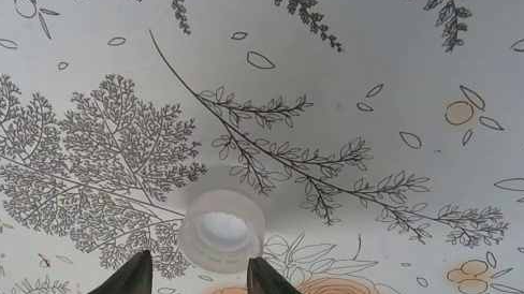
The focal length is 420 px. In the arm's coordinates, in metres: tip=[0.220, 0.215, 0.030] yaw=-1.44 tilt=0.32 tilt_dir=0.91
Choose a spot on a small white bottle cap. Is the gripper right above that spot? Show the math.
Small white bottle cap: pixel (221, 231)
Spot straight below the gripper: (209, 232)
Gap right in the image ≈ 0.004 m
Gap up in the image ≈ 0.000 m
Image right, in the arm's axes = (cos(yaw), sin(yaw)) = (cos(-1.44), sin(-1.44)) = (0.130, -0.991)
Image up, in the arm's axes = (-sin(yaw), cos(yaw)) = (0.991, 0.130)
Move = gap right × image right + gap up × image up = 0.004 × (0.130, -0.991) + 0.000 × (0.991, 0.130) = (0.001, -0.004) m
New position = tip + move = (0.220, 0.215) + (0.001, -0.004) = (0.221, 0.211) m
Length of the move = √(0.001² + (-0.004)²) = 0.004 m
Lined up (within 0.02 m)? 0.004 < 0.02, so yes
